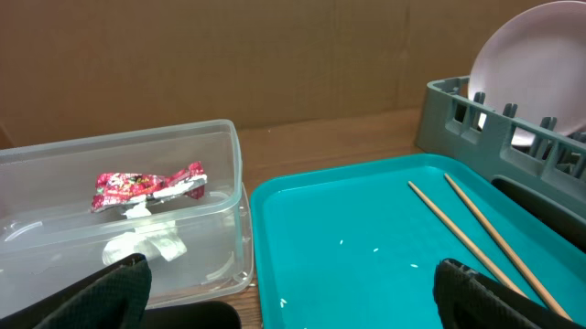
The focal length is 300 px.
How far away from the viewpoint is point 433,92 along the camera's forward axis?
0.46 meters

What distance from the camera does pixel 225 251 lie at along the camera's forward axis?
10.53 inches

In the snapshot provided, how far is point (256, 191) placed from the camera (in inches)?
15.64

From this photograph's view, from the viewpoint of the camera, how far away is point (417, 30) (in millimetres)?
571

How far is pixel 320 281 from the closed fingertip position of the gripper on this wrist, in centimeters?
20.7

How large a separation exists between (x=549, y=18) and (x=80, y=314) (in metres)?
0.54

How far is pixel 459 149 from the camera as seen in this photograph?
42.2 cm

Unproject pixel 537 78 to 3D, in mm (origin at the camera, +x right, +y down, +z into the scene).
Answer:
(336, -121, 405)

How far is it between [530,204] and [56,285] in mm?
477

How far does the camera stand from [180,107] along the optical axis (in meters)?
0.58

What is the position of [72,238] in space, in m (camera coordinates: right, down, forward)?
(-0.162, 0.053, 0.215)

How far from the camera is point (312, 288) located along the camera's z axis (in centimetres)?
28.0

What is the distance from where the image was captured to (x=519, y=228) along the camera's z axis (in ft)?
1.06

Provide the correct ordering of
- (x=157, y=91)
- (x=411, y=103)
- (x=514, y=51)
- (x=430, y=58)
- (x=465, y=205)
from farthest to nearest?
(x=411, y=103)
(x=430, y=58)
(x=157, y=91)
(x=514, y=51)
(x=465, y=205)

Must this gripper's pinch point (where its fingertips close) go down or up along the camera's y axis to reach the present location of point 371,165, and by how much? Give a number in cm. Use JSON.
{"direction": "up", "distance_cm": 3.3}

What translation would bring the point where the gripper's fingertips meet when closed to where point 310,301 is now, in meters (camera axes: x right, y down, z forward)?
(0.016, 0.090, 0.173)

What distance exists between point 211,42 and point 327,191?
13.47 inches

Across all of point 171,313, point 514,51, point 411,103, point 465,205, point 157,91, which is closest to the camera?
point 171,313

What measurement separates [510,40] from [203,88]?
0.50 m

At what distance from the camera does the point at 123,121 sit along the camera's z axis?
1.895 ft

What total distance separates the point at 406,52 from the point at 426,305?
1.618 ft

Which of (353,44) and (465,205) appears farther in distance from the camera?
(353,44)

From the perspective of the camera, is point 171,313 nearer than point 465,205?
Yes

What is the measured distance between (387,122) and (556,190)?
323mm

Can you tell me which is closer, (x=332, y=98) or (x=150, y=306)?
(x=150, y=306)

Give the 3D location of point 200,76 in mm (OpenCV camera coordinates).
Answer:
(-176, -167, 554)

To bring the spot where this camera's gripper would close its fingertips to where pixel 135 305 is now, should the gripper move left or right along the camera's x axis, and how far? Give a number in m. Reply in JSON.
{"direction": "left", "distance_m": 0.046}
